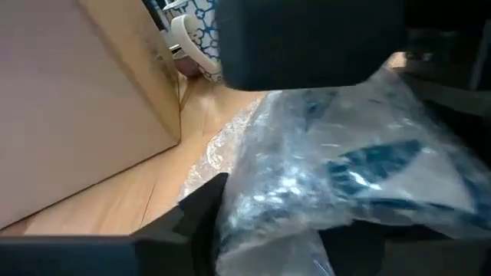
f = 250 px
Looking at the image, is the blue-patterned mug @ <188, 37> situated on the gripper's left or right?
left
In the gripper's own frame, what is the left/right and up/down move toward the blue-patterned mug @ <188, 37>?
left: 76 millimeters; up: 70 millimeters
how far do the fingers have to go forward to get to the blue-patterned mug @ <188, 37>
196 millimeters
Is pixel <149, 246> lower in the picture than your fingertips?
yes
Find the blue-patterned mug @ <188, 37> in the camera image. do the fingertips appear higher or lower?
lower
